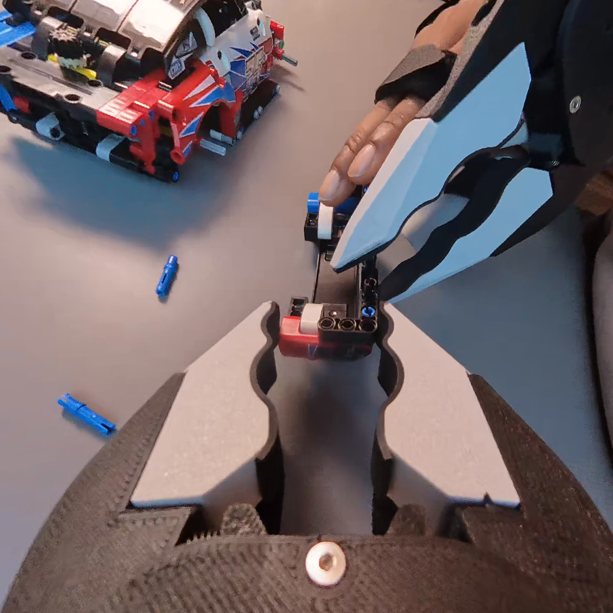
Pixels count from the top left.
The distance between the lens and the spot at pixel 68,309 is 0.17 metres.
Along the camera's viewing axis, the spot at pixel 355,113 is 0.32 metres out.
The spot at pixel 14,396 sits 0.14 metres from the camera.
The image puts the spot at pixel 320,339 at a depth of 0.13 metres.
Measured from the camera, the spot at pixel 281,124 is 0.28 metres away.
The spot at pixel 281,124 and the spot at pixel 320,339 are 0.22 metres apart.
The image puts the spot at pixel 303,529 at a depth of 0.13 metres.
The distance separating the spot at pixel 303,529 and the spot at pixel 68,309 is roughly 0.15 metres.
